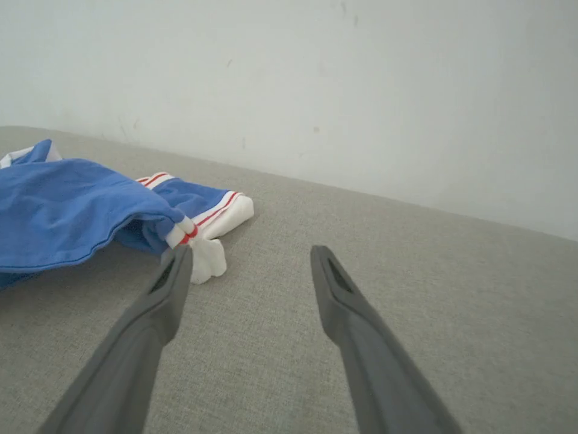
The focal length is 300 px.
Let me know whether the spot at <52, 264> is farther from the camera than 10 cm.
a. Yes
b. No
a
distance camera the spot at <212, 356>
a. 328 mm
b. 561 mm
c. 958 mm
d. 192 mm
d
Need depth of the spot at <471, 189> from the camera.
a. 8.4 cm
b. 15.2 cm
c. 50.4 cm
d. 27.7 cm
c
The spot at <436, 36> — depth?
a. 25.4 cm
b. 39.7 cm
b
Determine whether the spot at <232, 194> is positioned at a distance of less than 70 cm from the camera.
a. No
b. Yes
b
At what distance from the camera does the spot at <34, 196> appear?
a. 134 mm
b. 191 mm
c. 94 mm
b
